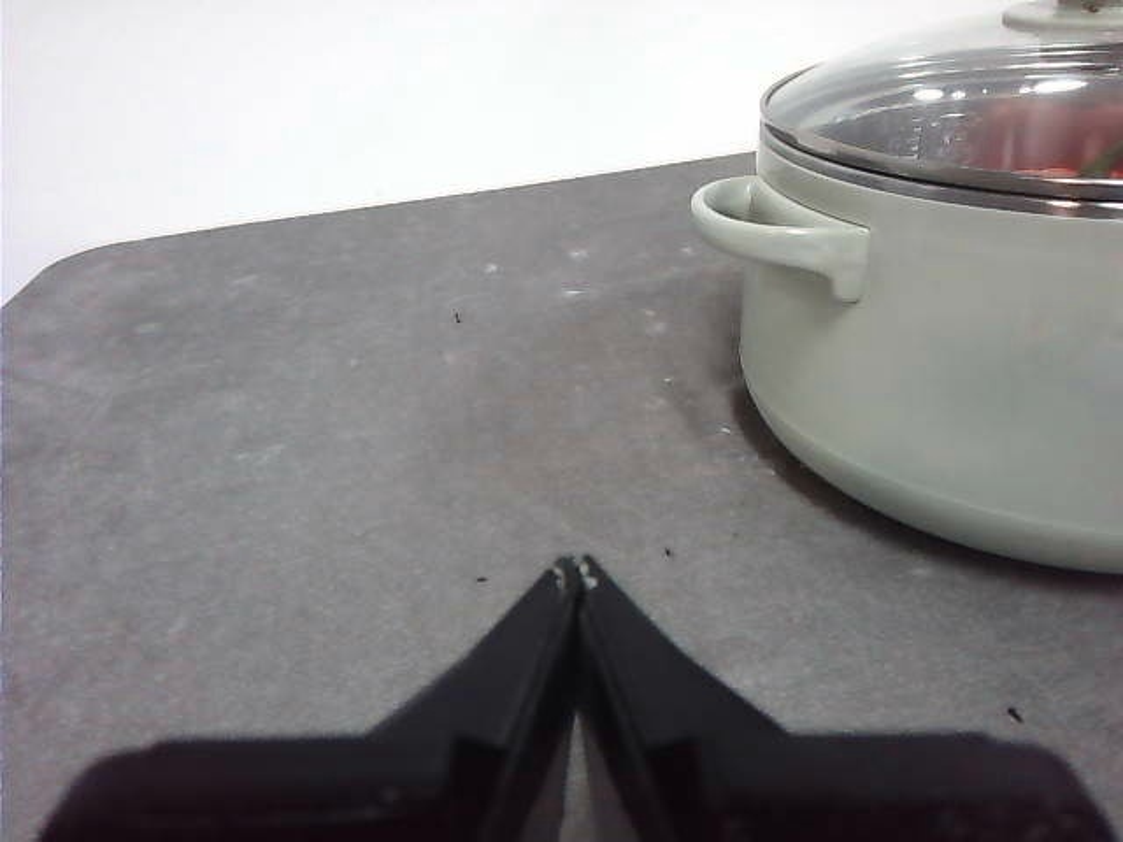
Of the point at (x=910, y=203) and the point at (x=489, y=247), the point at (x=910, y=203) is higher.
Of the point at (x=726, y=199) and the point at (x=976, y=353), the point at (x=976, y=353) is lower.
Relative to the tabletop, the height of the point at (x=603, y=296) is 0 in.
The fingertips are 5 in off the tabletop.
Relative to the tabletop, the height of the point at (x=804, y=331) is 3 in.
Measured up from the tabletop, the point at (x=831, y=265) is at 4 in.
